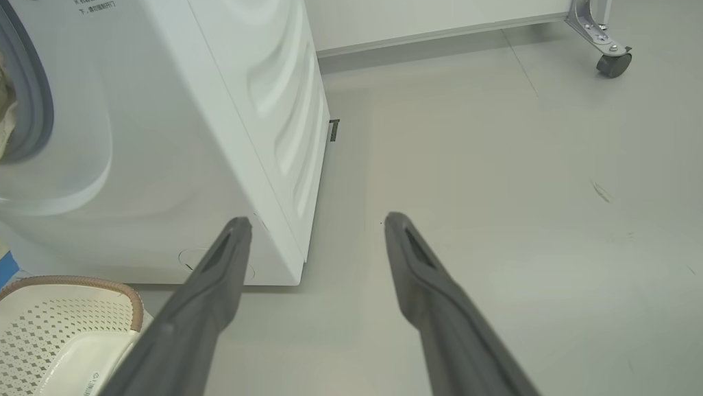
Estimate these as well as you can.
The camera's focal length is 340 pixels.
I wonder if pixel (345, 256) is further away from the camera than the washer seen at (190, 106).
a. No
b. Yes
b
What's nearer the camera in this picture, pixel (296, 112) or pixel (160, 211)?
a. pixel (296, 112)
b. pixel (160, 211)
b
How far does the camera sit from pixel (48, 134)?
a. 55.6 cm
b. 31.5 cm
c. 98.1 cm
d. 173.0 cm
b
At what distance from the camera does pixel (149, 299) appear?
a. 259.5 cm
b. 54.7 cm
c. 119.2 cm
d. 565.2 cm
b
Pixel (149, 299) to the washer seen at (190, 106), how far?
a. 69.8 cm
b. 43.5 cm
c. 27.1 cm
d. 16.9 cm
b
